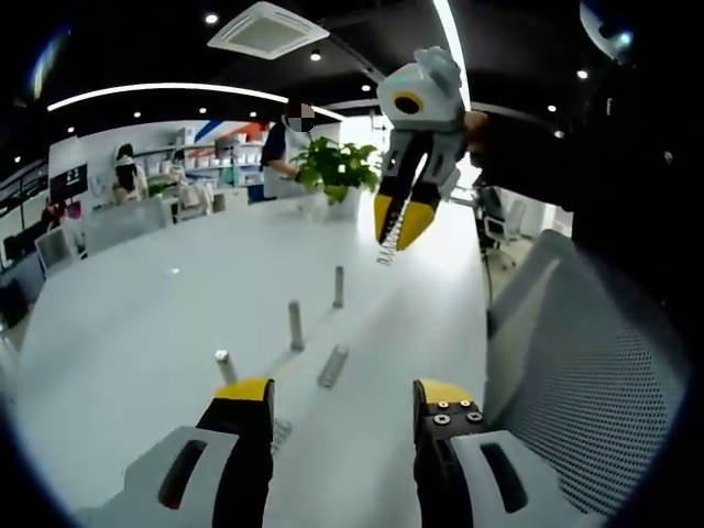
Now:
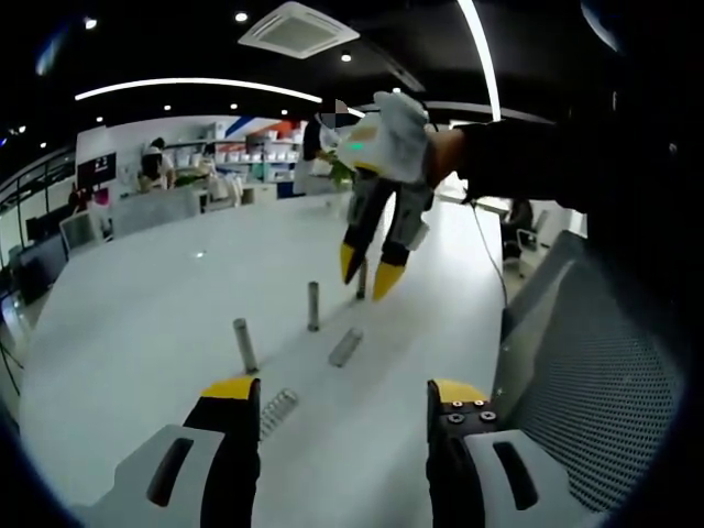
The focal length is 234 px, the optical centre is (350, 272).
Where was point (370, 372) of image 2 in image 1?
[359, 390]
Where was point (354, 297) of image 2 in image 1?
[332, 307]
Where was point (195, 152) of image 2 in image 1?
[164, 159]
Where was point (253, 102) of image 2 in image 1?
[222, 106]
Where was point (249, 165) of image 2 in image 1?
[219, 170]
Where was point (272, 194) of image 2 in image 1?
[243, 198]
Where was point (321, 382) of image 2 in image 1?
[312, 405]
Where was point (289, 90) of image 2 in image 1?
[258, 92]
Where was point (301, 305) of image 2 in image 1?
[282, 323]
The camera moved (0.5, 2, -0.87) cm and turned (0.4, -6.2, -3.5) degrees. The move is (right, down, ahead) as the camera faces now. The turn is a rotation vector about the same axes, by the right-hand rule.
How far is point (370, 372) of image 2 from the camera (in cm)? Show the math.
Same point in image 1: (359, 390)
Lens distortion: too large to triangulate
Estimated depth: about 21.1 cm
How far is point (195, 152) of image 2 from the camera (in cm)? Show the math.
Same point in image 1: (164, 159)
Lens distortion: too large to triangulate
Estimated depth: about 333.5 cm
